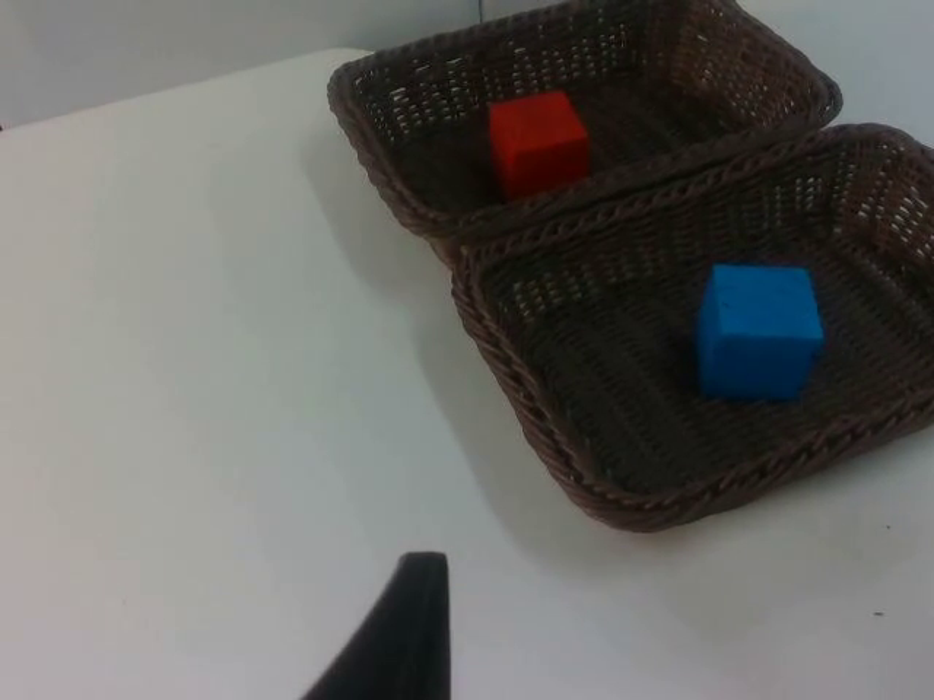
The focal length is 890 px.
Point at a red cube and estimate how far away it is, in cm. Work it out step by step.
Location: (537, 140)
Opposite edges: (492, 154), (587, 133)
Size in the image = √((587 - 492)² + (154 - 133)²) = 97 px
True size ≈ 6.0 cm
Depth = focal length · true size / size in the image = 890 · 6.0 / 97 = 55.1 cm
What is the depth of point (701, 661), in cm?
40.2
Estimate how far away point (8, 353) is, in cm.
53.8
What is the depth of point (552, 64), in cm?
64.2
